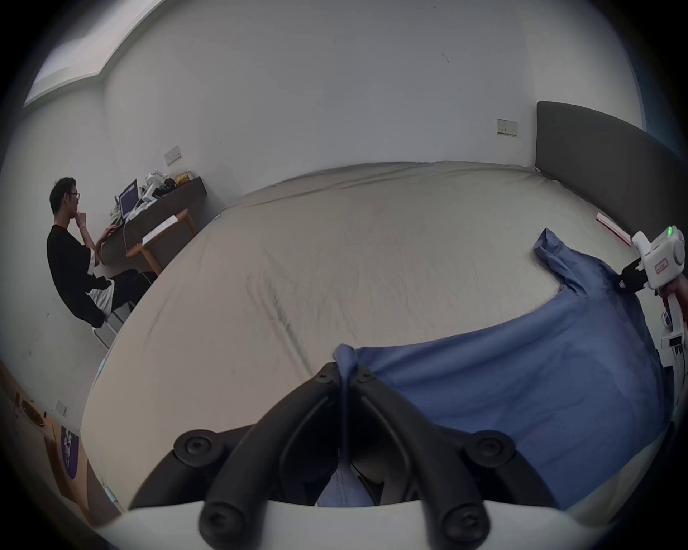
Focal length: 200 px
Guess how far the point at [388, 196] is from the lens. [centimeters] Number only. 64.3
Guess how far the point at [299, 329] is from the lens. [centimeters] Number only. 30.2
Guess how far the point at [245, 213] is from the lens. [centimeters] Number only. 82.3
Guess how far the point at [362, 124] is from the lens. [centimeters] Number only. 88.6
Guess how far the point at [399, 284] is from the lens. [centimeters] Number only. 33.5
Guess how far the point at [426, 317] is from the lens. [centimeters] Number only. 27.6
